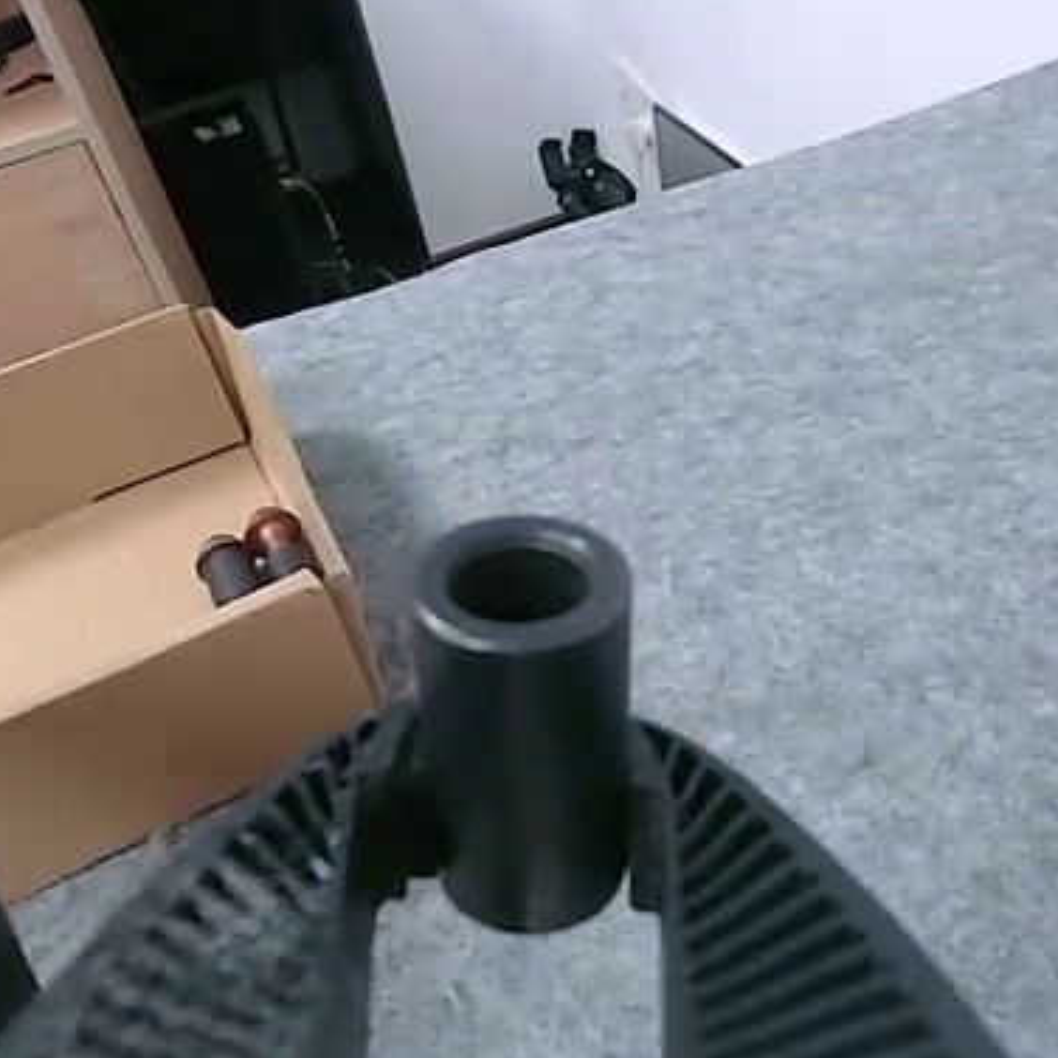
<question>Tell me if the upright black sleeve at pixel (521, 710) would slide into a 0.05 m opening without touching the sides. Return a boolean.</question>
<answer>true</answer>
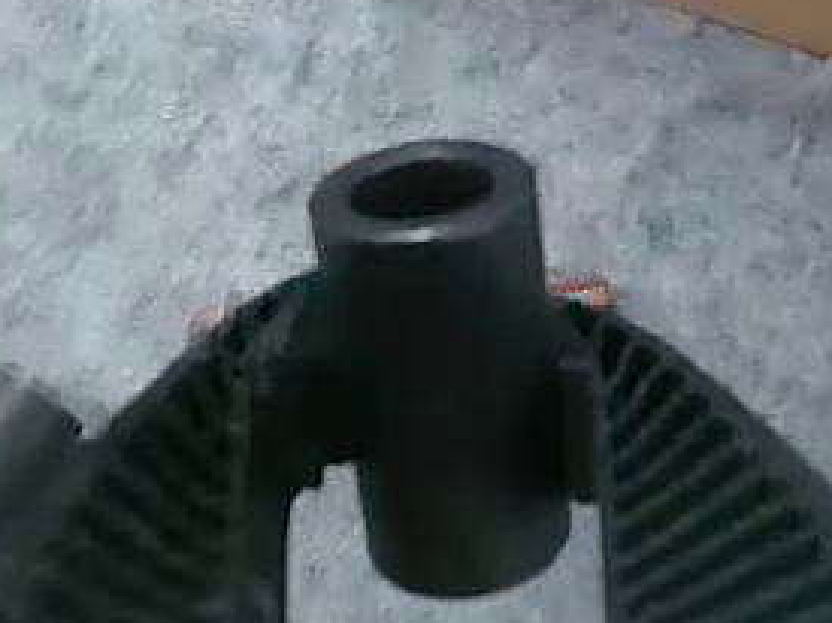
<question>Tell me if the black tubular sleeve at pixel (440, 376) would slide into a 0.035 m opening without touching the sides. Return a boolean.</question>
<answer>true</answer>
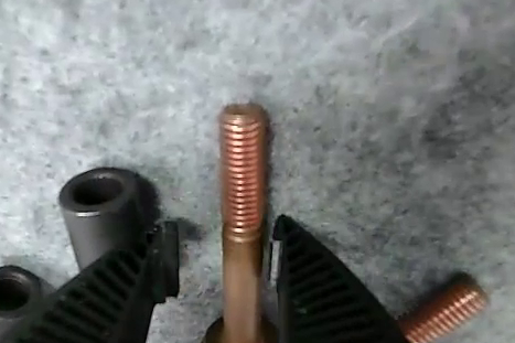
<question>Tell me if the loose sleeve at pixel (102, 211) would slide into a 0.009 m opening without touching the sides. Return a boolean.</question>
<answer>false</answer>
